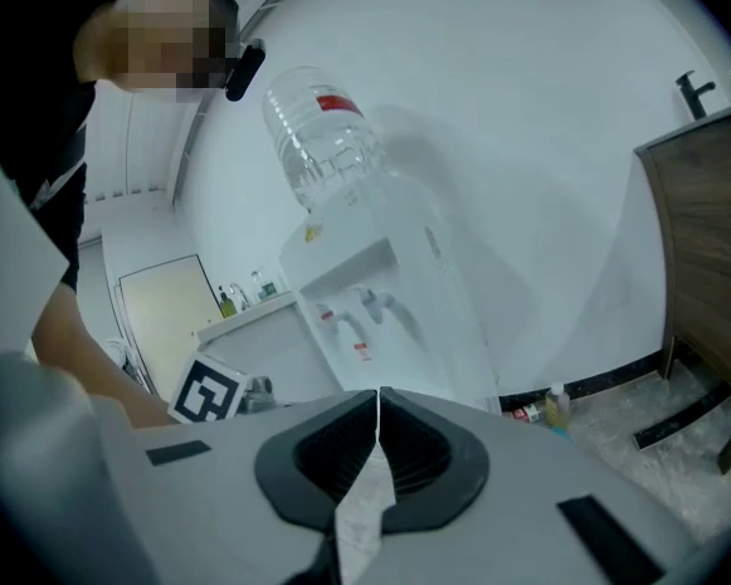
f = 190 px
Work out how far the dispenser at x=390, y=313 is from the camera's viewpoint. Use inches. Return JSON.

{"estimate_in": 12.3}

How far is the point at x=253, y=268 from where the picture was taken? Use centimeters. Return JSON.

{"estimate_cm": 96.9}

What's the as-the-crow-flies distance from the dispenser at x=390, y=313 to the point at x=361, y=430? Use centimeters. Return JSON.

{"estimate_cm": 23.5}

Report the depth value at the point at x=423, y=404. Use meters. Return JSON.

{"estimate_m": 0.079}

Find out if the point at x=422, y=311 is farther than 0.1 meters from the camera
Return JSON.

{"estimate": true}

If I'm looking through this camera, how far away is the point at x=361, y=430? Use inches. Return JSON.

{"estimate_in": 3.4}

